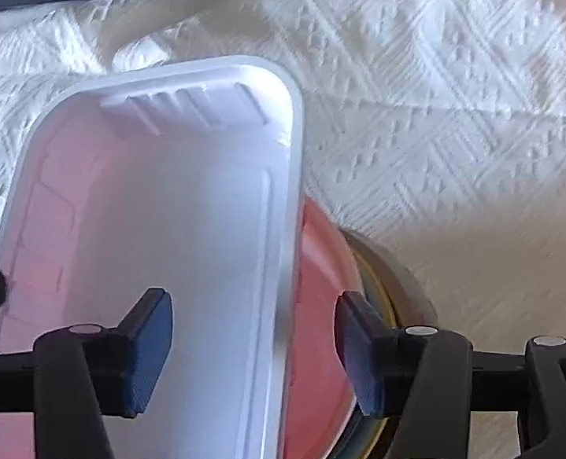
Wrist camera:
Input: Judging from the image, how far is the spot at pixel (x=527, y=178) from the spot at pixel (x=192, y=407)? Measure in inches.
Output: About 10.3 in apart.
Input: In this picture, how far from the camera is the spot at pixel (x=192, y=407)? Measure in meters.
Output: It's about 0.166 m away.
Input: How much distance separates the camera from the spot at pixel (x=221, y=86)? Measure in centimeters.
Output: 19.8 cm or so.
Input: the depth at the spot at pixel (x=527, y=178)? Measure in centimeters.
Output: The camera is 34.0 cm from the spot at pixel (x=527, y=178).
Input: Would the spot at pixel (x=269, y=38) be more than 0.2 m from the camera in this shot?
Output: yes
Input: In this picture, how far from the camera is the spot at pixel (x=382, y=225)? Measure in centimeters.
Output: Roughly 35.4 cm from the viewpoint.
